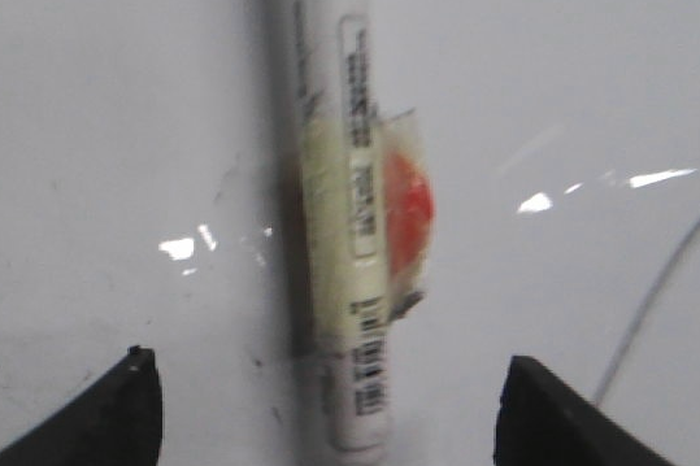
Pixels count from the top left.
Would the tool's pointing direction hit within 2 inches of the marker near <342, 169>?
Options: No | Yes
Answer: Yes
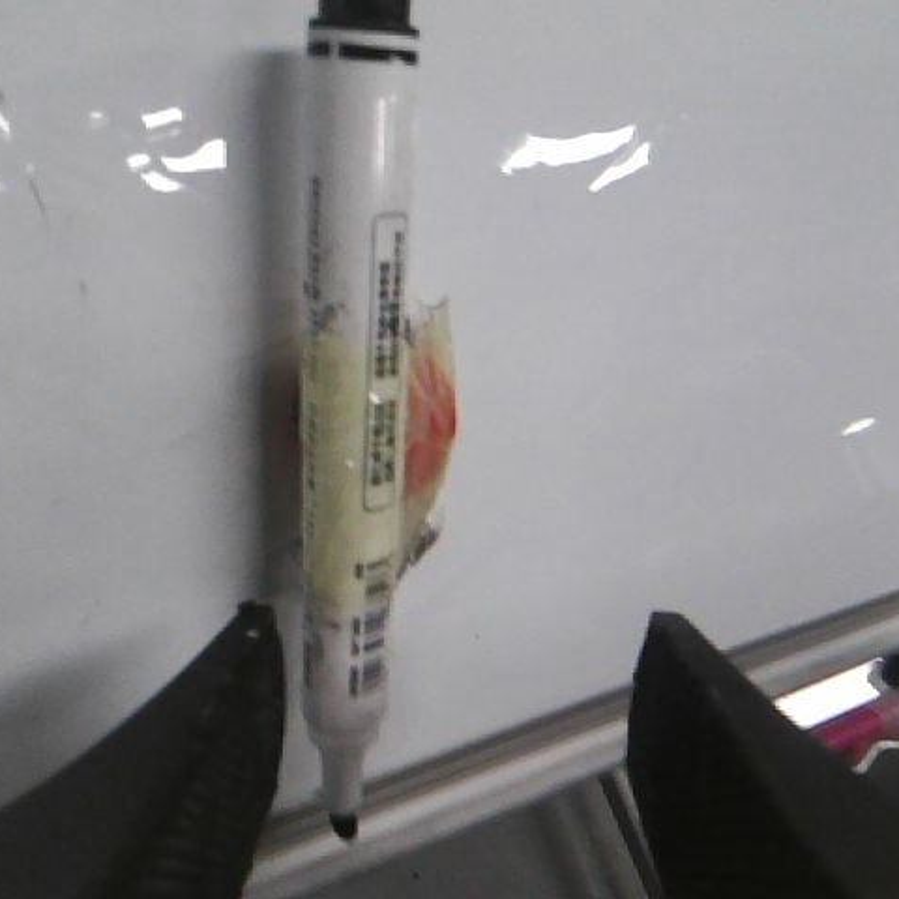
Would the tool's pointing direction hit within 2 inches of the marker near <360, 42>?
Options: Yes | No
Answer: No
